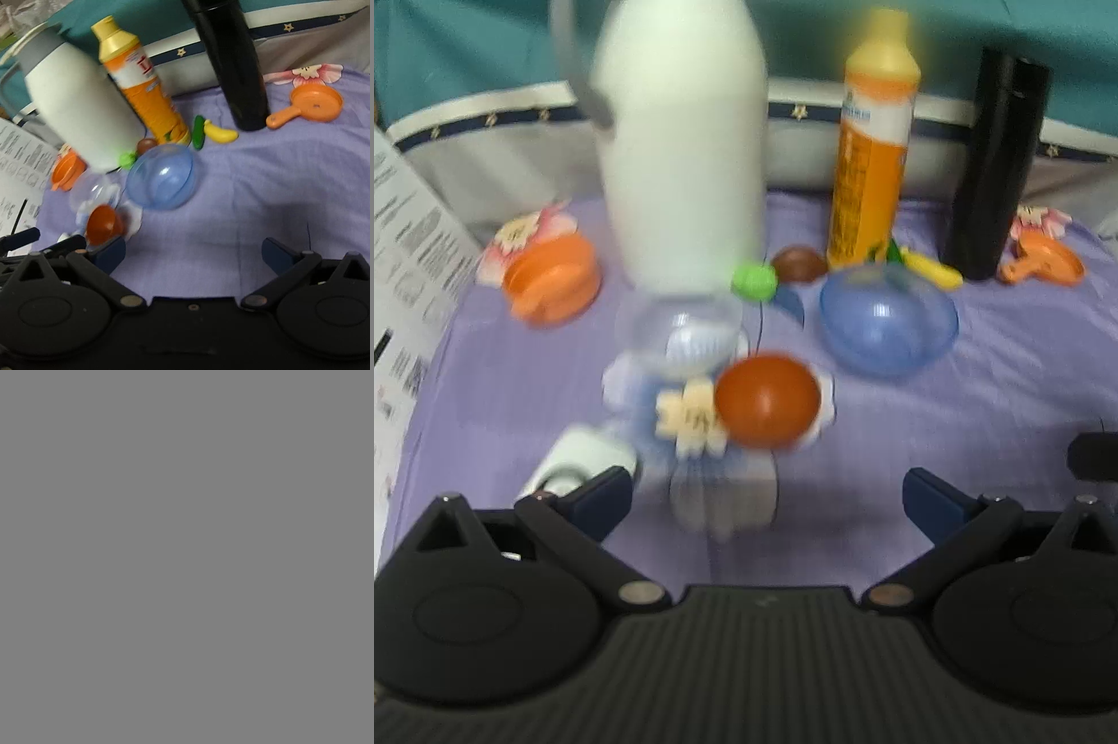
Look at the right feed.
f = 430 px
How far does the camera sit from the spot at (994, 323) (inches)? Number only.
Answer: 13.3
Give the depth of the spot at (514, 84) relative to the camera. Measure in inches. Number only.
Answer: 13.5
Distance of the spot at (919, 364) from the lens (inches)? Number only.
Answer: 11.3
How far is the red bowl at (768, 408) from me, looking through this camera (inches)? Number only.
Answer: 10.1
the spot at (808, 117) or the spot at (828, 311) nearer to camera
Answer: spot at (828, 311)
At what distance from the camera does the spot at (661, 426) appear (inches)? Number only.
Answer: 11.3
